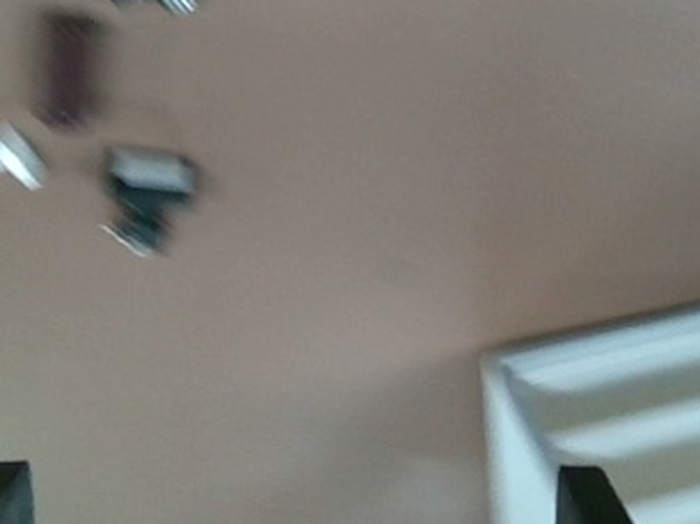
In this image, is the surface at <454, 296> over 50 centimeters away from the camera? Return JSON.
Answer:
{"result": true}
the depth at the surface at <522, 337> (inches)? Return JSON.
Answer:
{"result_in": 26.4}
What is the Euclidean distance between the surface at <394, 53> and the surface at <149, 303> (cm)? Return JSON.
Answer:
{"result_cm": 23.2}
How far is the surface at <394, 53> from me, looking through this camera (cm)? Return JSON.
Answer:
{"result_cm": 52.2}
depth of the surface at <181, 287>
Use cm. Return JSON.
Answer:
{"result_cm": 59.3}
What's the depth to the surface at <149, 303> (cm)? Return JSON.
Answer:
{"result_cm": 59.6}
